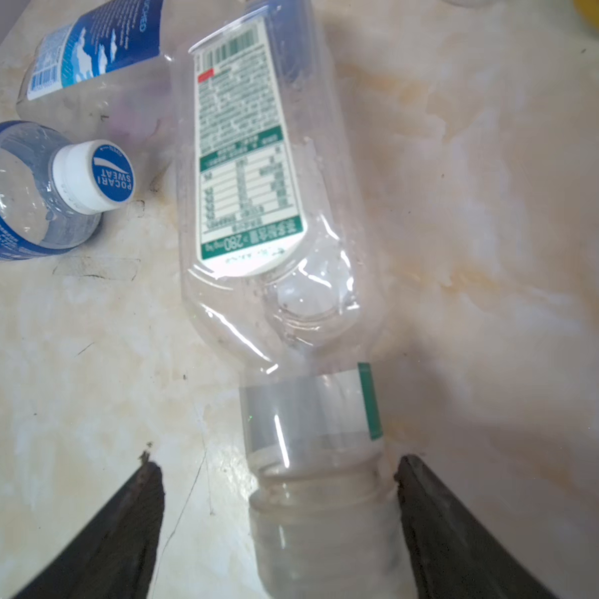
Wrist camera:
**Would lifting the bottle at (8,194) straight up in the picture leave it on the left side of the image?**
yes

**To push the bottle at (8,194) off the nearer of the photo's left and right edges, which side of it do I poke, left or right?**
right

